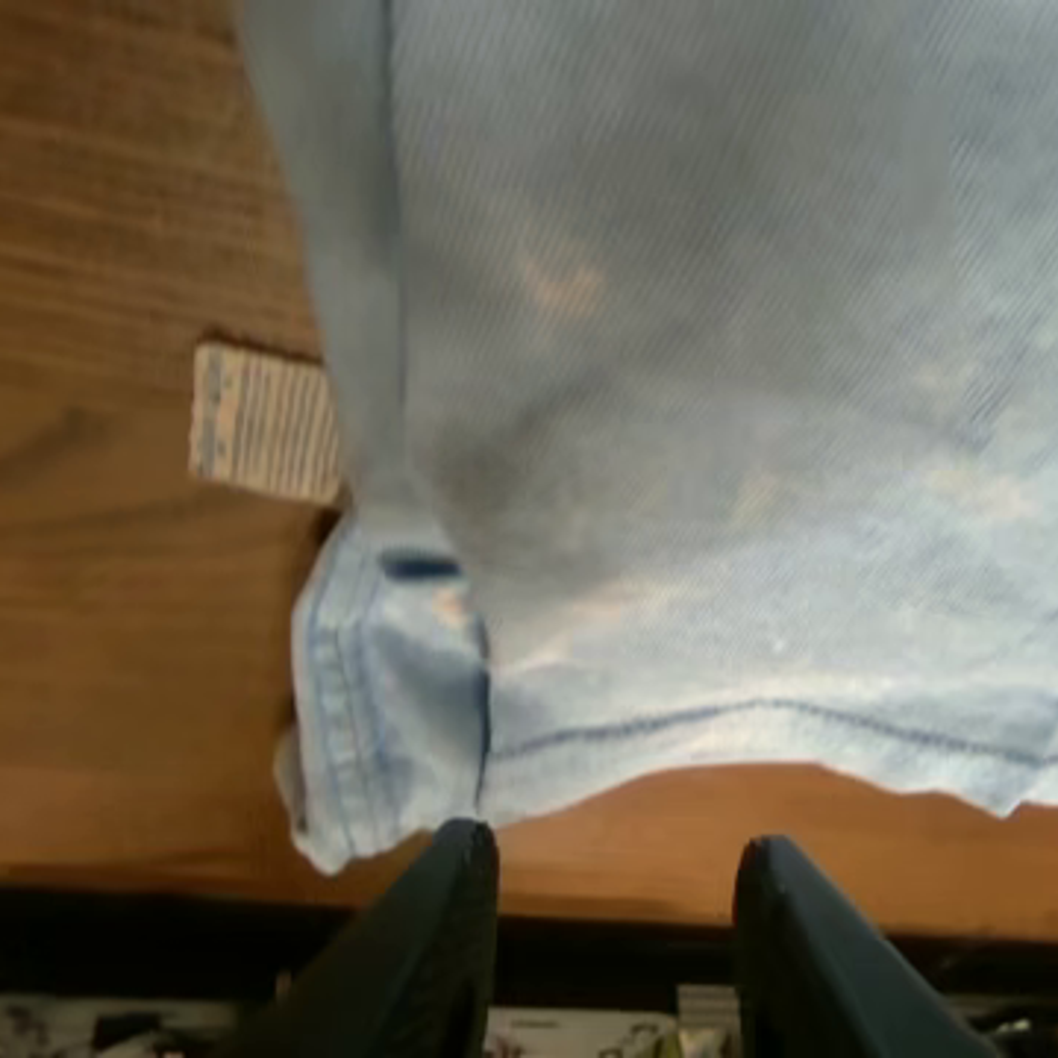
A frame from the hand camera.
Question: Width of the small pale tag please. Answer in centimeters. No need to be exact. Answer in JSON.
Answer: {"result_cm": 2}

